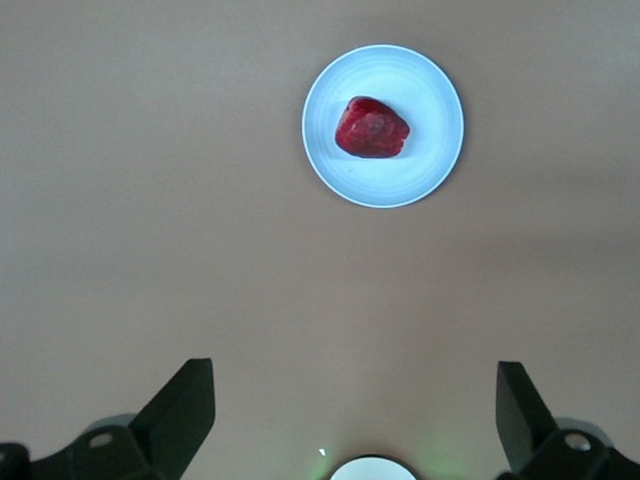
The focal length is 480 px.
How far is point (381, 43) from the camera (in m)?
0.595
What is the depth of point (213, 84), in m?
0.617
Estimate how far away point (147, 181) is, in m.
0.650
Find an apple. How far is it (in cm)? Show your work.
Position in the image: (371, 128)
Endpoints: (341, 116), (402, 147)
Span in the image = √((402 − 341)² + (147 − 116)²) = 68 px
True span ≈ 8.0 cm
Distance from the camera = focal length × true span ÷ span in the image = 480 × 8.0 ÷ 68 = 56.5 cm
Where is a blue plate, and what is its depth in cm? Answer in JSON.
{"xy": [425, 166], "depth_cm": 61.1}
